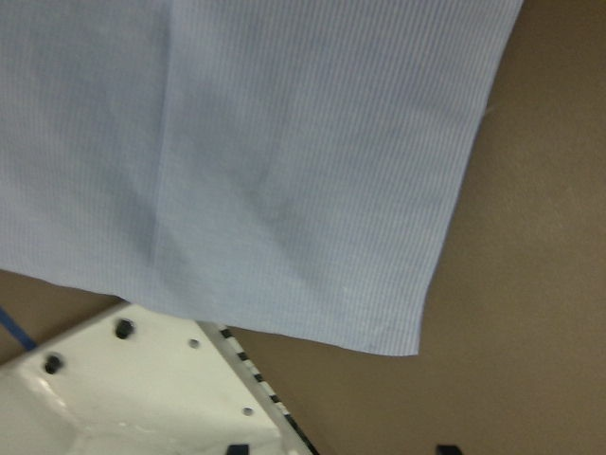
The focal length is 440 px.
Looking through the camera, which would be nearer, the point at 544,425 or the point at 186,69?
the point at 186,69

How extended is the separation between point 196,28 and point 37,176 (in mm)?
107

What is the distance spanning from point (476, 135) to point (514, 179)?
2.9cm

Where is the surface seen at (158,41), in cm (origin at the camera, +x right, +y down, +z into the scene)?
(-6.1, -7.7, 18.3)

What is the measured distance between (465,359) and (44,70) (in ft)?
0.841

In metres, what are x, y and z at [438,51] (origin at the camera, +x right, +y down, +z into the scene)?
(0.054, -0.070, 0.177)

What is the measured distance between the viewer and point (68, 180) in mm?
209

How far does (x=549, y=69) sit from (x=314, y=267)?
134 mm

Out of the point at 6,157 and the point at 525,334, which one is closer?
the point at 6,157

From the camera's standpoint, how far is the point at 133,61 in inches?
7.37

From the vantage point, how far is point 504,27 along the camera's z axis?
0.173 m

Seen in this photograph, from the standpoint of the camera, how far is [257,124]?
0.193 m

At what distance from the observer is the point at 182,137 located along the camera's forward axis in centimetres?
19.8

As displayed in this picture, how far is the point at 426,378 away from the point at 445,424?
0.038 meters

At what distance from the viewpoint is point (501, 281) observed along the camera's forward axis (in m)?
0.224

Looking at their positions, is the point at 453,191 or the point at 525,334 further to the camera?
the point at 525,334

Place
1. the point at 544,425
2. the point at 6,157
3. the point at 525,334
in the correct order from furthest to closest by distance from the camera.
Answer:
the point at 544,425
the point at 525,334
the point at 6,157

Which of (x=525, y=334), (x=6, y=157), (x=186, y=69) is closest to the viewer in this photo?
(x=186, y=69)

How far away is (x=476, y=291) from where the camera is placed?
0.747 ft

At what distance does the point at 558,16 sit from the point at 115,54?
0.183 m

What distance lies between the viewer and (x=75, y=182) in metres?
0.209

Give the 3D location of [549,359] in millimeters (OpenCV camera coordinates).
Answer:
(137, 75, 244)

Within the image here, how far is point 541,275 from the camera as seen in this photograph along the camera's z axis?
0.727 feet
